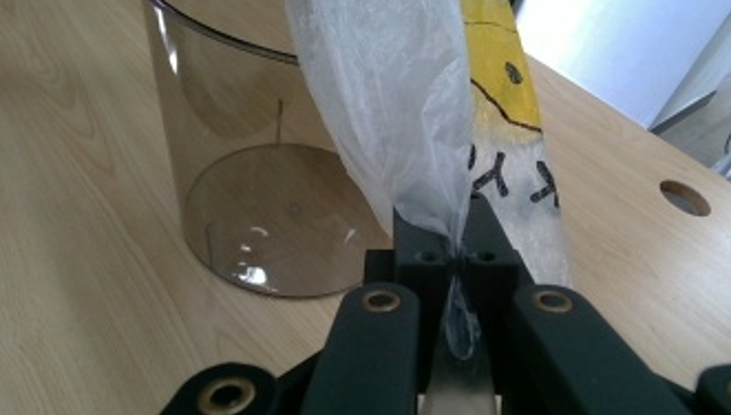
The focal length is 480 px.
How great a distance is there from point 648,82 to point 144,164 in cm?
181.0

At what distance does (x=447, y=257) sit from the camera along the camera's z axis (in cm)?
8.4

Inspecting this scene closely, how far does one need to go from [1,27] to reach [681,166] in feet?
2.127

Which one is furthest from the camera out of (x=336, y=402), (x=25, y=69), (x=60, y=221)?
(x=25, y=69)

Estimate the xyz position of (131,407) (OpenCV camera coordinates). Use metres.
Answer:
(-0.106, 0.091, 0.227)

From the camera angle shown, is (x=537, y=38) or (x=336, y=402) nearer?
(x=336, y=402)

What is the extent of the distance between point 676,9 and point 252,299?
1777 mm

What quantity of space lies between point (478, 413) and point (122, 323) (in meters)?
0.230

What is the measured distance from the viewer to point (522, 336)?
0.218 ft

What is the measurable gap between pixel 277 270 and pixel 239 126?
9.5 cm

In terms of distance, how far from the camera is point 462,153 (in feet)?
0.323

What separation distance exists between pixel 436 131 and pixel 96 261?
0.245 metres

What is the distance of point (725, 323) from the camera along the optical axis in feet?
1.089

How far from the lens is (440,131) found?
10.0cm

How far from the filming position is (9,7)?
0.440m

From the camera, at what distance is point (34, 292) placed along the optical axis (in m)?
0.257

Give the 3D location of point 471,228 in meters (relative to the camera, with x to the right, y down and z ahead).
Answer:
(0.020, 0.004, 0.090)

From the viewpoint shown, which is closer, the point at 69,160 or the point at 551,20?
the point at 69,160

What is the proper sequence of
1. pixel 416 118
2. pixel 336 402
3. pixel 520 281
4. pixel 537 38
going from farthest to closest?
pixel 537 38
pixel 416 118
pixel 520 281
pixel 336 402

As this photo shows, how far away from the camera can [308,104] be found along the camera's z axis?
17.8cm

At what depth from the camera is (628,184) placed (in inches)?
17.09

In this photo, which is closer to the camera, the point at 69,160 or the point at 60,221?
the point at 60,221

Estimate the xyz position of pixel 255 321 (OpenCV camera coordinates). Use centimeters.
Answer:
(-6.0, 6.2, 26.9)
